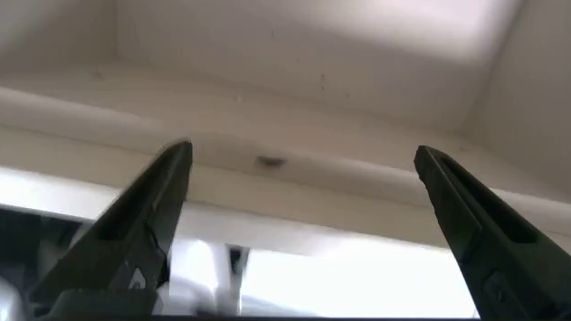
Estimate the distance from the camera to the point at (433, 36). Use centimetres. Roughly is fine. 26 cm
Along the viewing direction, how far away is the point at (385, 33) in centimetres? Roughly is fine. 26 cm
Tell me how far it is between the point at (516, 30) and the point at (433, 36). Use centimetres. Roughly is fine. 6 cm
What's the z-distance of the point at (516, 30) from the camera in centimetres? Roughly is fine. 23 cm
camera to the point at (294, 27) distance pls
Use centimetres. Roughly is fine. 26 cm
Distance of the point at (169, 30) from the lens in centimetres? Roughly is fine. 26 cm
